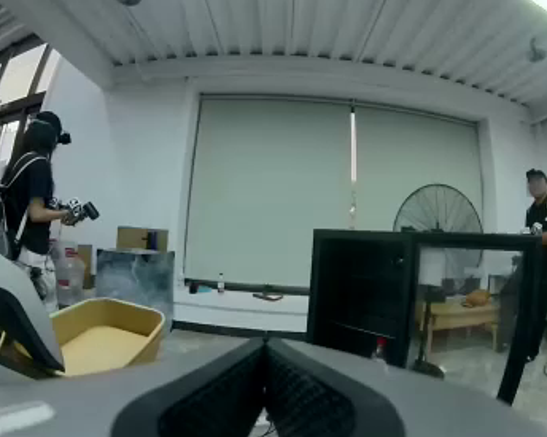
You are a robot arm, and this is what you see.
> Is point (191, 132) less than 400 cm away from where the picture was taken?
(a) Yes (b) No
(a) Yes
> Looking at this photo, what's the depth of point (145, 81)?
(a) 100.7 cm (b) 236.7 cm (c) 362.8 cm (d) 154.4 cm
(b) 236.7 cm
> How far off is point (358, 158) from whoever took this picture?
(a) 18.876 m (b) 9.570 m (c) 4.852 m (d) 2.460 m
(d) 2.460 m
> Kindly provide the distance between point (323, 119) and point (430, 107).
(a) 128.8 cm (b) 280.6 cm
(a) 128.8 cm
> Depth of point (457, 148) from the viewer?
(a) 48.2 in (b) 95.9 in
(b) 95.9 in
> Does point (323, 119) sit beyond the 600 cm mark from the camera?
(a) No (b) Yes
(a) No
